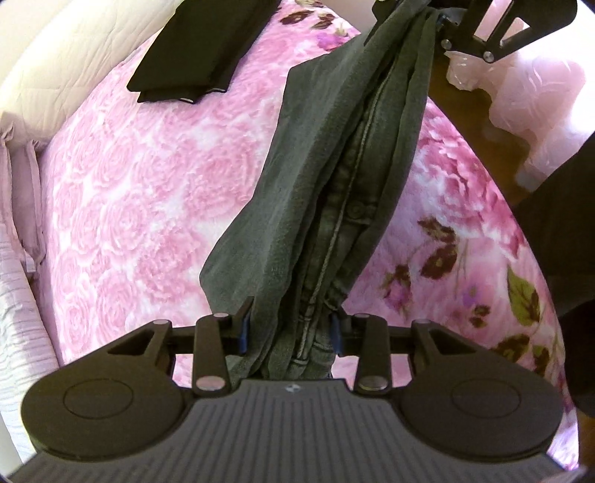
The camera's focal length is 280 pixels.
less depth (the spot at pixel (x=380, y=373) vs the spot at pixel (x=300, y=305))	spot at pixel (x=380, y=373)
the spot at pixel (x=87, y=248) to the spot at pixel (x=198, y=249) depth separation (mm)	70
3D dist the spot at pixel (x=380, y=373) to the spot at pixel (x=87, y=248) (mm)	555
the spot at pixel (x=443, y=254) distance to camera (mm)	259
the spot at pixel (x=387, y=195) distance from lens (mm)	105
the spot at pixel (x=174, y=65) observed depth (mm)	379
